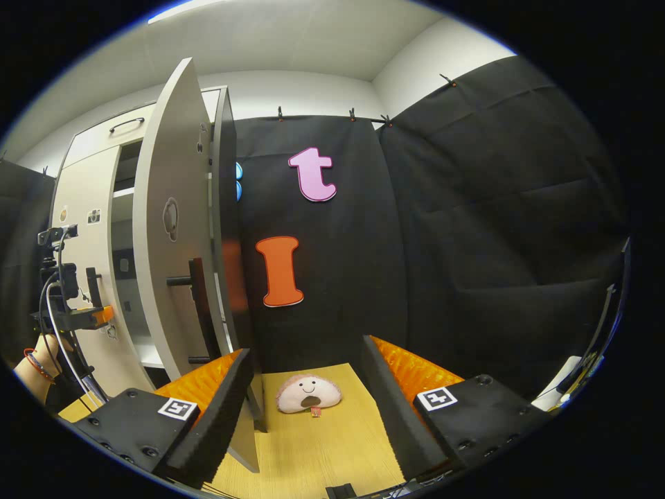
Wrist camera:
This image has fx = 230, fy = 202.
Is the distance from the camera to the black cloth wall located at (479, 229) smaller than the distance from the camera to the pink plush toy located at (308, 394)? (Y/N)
N
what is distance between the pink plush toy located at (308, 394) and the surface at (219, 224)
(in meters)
0.636
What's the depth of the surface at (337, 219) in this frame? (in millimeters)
958
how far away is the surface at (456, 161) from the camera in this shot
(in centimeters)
76.1
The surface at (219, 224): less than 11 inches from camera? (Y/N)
N
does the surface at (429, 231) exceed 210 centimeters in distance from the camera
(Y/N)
N
